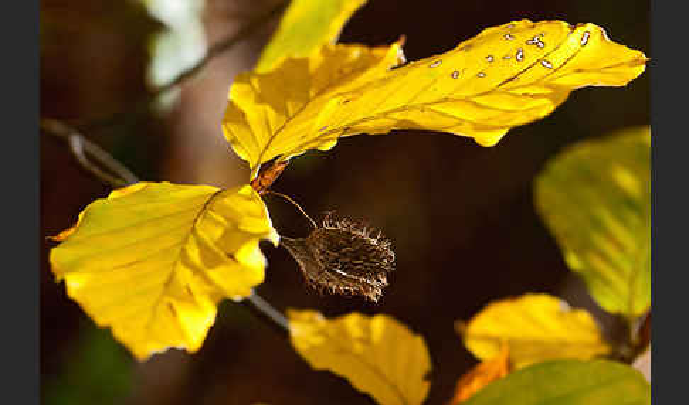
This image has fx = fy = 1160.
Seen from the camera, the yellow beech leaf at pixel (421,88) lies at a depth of 23 centimeters.
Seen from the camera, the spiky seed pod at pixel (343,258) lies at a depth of 25 centimeters.
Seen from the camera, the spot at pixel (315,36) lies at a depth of 30 centimeters.
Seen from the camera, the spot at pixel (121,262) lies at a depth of 22 centimeters.
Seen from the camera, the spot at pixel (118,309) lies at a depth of 21 centimeters.
